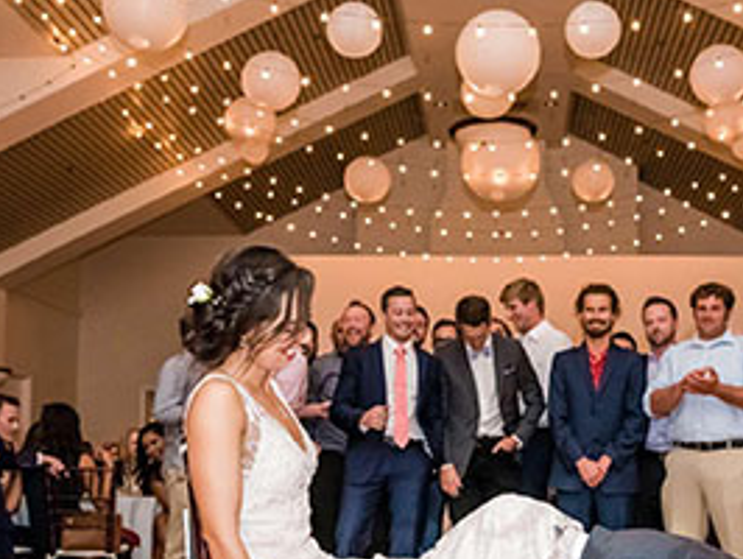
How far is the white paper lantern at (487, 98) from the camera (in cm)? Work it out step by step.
Edge pixels: (460, 92), (513, 105)
True size ≈ 36.8 cm
Size in the image = sqrt((513 - 460)^2 + (105 - 92)^2) = 55 px
Focal length ≈ 1200 px
Depth = focal length * true size / size in the image = 1200 * 36.8 / 55 = 802.9 cm
